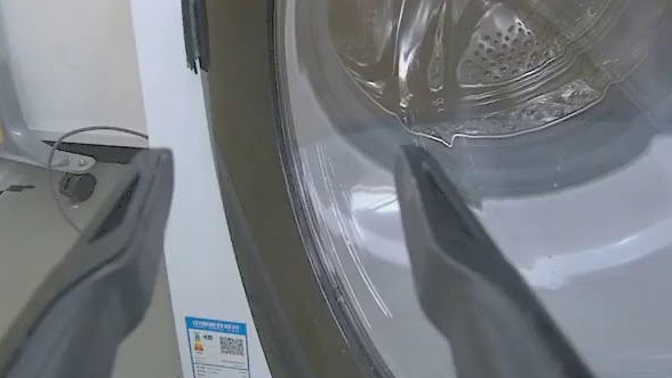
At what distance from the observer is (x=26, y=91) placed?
1.078 metres

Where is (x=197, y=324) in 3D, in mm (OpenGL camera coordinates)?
(-153, -148, -611)

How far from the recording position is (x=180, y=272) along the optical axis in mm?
568

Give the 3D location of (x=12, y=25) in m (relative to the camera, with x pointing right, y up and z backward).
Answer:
(-0.628, 0.312, -0.998)

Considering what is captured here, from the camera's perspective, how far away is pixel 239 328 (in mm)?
608

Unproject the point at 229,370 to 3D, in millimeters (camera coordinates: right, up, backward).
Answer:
(-124, -206, -647)

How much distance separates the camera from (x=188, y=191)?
1.680ft

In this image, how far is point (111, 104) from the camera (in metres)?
1.084

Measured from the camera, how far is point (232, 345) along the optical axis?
2.046ft

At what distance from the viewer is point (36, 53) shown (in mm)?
1030

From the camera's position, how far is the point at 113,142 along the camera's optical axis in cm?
109.9

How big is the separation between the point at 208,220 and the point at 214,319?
5.18 inches

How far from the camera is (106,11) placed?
97.8 cm
